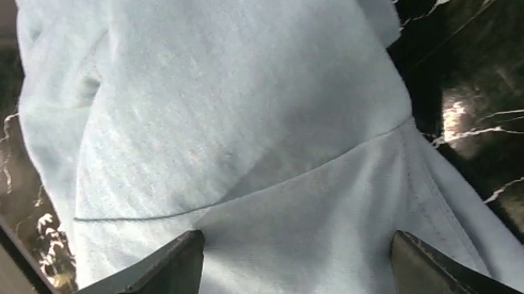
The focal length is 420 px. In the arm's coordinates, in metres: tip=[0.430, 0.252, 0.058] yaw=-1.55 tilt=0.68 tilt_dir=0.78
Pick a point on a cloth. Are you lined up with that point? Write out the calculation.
Cloth: at (215, 90)
Spot straight below the gripper: (296, 239)
Error right in the image ≈ -0.022 m
Error up in the image ≈ 0.053 m
Image right, in the arm's axes = (cos(yaw), sin(yaw)) = (cos(-1.55), sin(-1.55)) = (0.021, -1.000)
Image up, in the arm's axes = (-sin(yaw), cos(yaw)) = (1.000, 0.021)
Move = error right * image right + error up * image up = -0.022 * (0.021, -1.000) + 0.053 * (1.000, 0.021) = (0.053, 0.023) m
Goal = tip + move = (0.430, 0.252) + (0.053, 0.023) = (0.483, 0.275) m
Distance to move = sqrt(0.053^2 + 0.023^2) = 0.058 m
Lined up (within 0.02 m)? 0.058 >= 0.02, so no
